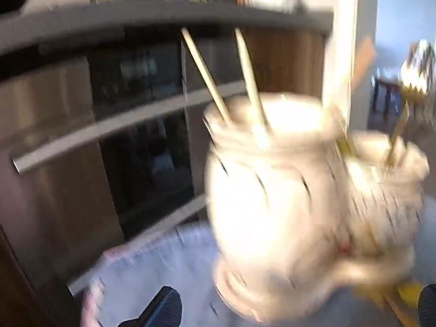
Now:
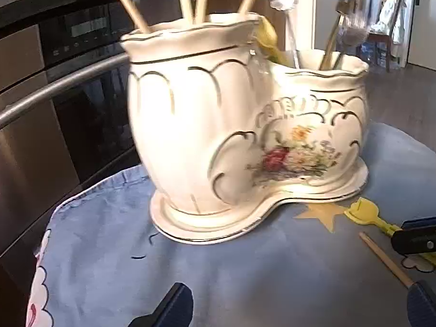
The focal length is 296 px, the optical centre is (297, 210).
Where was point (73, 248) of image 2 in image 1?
[131, 307]
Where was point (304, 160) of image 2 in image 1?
[366, 247]
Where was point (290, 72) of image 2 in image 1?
[362, 167]
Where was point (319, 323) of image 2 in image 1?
out of view
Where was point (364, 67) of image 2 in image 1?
[425, 162]
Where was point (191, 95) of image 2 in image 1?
[282, 195]
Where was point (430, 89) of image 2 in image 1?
out of view
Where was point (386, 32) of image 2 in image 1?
hidden
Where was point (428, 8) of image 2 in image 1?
out of view
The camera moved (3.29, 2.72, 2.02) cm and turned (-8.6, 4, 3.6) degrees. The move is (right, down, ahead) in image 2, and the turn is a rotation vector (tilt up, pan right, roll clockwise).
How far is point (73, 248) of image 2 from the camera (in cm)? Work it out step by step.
Match in image 1: (131, 307)
Lens distortion: too large to triangulate
Estimated depth ≈ 18.2 cm
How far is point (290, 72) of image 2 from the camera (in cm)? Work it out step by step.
Match in image 1: (362, 167)
Lens distortion: too large to triangulate
Estimated depth ≈ 16.9 cm
